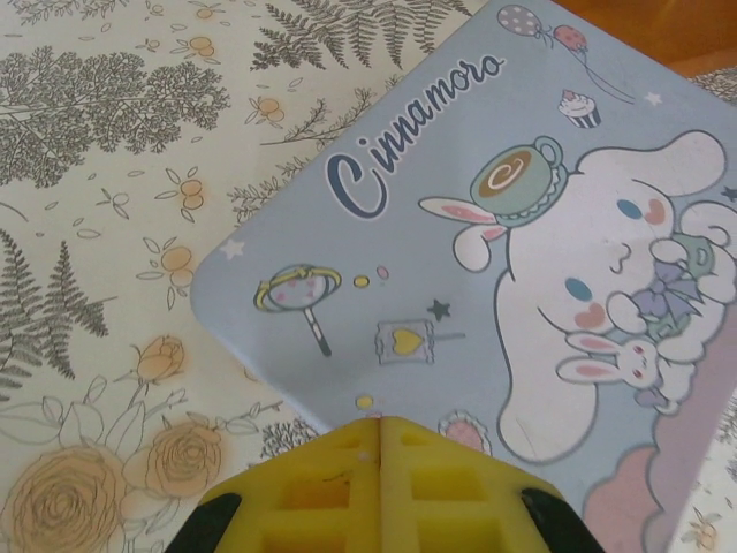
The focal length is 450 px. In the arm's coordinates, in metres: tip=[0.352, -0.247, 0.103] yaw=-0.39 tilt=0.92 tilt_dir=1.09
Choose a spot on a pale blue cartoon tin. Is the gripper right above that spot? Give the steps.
Pale blue cartoon tin: pixel (495, 254)
Where the gripper would land: (376, 446)
Gap right in the image ~ 0.034 m
Gap up in the image ~ 0.050 m
Image right, in the arm's axes = (cos(yaw), sin(yaw)) = (cos(-0.39), sin(-0.39)) = (0.925, -0.380)
Image up, in the arm's axes = (-sin(yaw), cos(yaw)) = (0.380, 0.925)
Move = gap right * image right + gap up * image up = 0.034 * (0.925, -0.380) + 0.050 * (0.380, 0.925) = (0.050, 0.033) m
Target = tip + move = (0.352, -0.247) + (0.050, 0.033) = (0.402, -0.214) m
Length of the move = sqrt(0.050**2 + 0.033**2) = 0.060 m
Lined up (within 0.02 m)? 0.060 >= 0.02, so no
